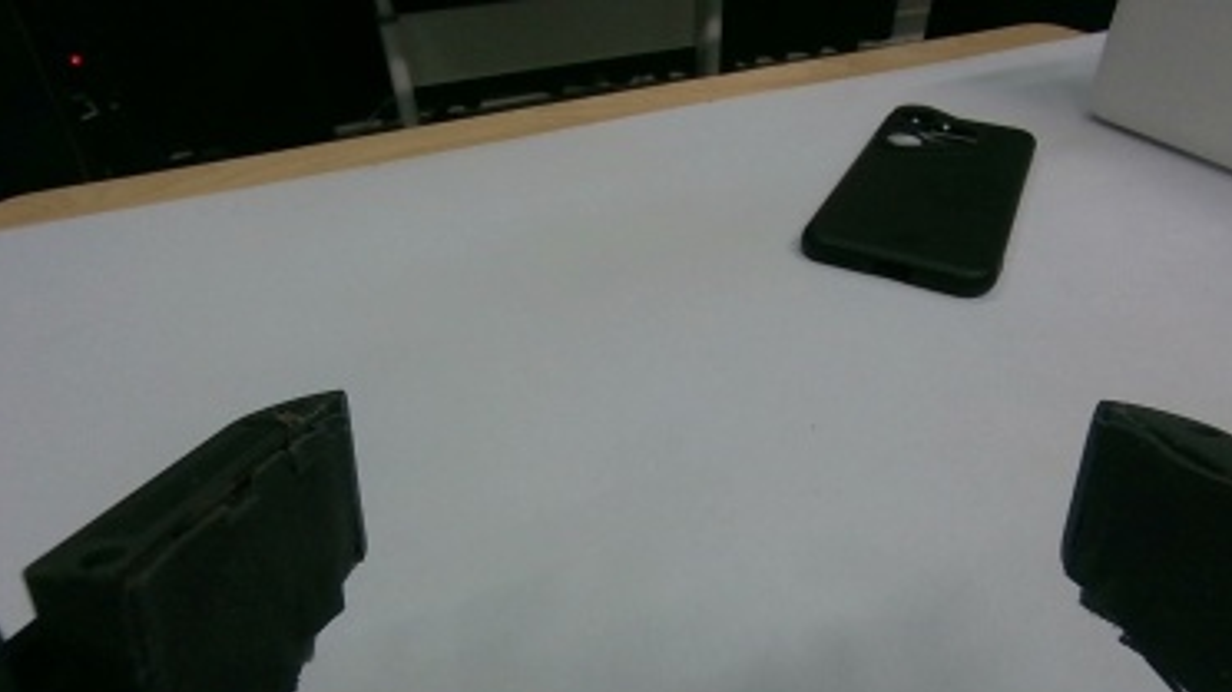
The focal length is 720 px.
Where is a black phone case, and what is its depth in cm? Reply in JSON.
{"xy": [925, 200], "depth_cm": 31.4}
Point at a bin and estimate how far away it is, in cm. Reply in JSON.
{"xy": [1230, 84], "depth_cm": 34.1}
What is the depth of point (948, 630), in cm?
17.1
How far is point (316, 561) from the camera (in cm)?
8.1
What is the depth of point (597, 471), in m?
0.211
